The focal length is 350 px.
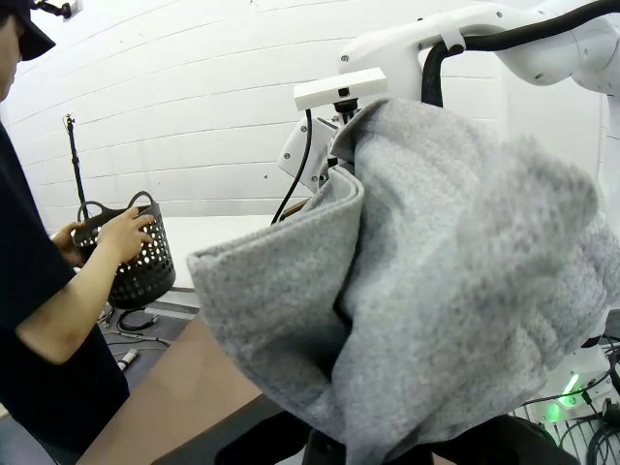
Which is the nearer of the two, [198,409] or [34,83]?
[198,409]

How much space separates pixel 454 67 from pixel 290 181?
3.283 feet

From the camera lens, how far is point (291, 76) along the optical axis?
5.176 feet

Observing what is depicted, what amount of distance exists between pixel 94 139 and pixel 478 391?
241.4cm

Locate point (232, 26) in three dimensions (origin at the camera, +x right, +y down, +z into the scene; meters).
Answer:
(-0.386, -1.071, 1.530)

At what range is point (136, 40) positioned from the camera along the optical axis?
5.349 feet

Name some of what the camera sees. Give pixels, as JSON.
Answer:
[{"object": "black mesh basket", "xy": [135, 262]}, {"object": "grey cloth", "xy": [437, 252]}]

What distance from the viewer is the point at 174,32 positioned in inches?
62.36

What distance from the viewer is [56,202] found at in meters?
2.17

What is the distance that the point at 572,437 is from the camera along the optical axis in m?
0.46

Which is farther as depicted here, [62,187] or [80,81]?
[62,187]

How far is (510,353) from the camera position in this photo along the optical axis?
6.1cm

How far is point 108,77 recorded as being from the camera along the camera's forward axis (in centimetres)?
174.3

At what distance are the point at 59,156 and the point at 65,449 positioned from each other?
2317mm

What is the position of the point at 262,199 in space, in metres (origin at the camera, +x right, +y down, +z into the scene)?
(-0.243, -0.198, 1.799)

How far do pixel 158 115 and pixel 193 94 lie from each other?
25.5 centimetres

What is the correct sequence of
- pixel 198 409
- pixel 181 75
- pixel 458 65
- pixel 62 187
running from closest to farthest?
1. pixel 198 409
2. pixel 458 65
3. pixel 181 75
4. pixel 62 187

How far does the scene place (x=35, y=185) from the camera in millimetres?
2179
